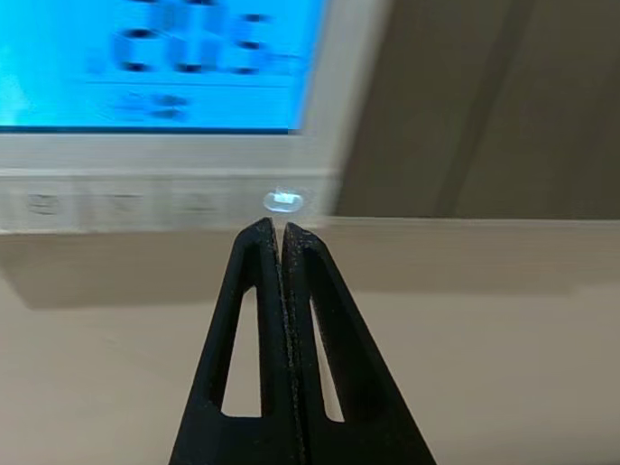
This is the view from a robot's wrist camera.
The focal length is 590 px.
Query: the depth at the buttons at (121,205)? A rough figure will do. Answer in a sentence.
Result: The camera is separated from the buttons at (121,205) by 5 in.
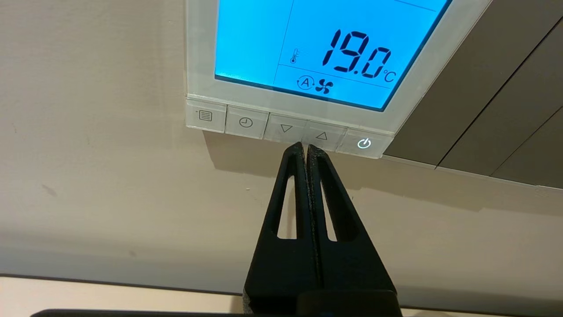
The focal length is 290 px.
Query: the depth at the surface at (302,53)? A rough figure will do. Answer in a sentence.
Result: The camera is separated from the surface at (302,53) by 4 in.
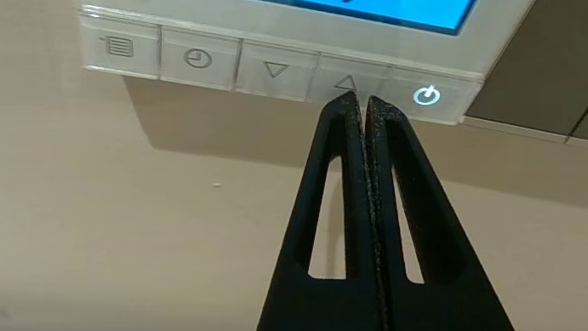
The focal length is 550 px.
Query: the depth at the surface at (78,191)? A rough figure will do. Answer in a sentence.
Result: The camera is separated from the surface at (78,191) by 7 in.
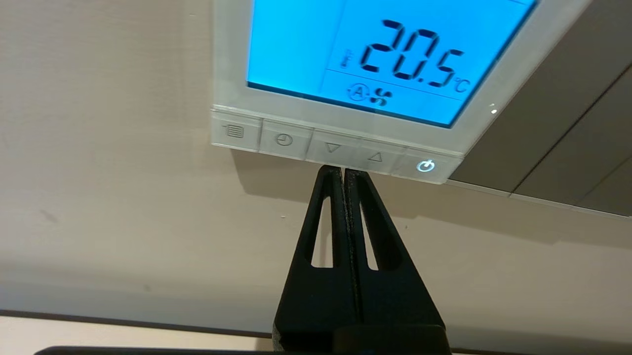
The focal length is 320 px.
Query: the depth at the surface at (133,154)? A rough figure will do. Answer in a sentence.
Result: The camera is separated from the surface at (133,154) by 5 in.
